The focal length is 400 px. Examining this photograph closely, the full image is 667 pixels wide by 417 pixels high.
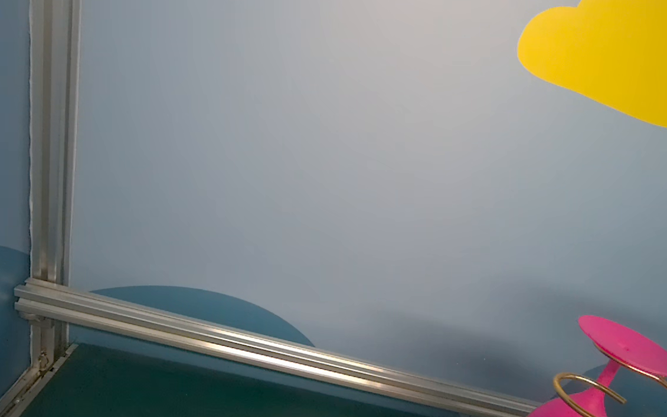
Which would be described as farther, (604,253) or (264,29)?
(604,253)

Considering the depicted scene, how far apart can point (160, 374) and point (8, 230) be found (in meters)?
0.24

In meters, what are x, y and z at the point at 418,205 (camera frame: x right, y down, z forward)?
(0.109, 0.001, 0.520)

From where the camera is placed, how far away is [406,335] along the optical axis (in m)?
0.58

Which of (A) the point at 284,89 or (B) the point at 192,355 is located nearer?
(A) the point at 284,89

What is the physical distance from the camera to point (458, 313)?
573 mm

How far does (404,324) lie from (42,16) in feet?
1.79

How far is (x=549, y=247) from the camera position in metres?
0.55

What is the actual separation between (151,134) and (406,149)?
11.95 inches

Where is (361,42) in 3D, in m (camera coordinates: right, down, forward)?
(0.030, -0.164, 0.460)

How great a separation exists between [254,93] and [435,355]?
43.3cm

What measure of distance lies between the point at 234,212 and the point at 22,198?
0.805 ft

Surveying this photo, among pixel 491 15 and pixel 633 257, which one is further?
pixel 633 257

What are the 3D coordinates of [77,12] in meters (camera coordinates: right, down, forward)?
(-0.266, -0.185, 0.439)

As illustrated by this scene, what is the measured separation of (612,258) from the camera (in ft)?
1.83

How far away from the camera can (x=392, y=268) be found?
21.49 inches

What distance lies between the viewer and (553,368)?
2.015 ft

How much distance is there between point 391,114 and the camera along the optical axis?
1.587ft

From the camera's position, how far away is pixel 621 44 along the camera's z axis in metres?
0.48

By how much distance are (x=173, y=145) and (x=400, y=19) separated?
0.948 ft

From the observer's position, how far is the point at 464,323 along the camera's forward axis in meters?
0.58
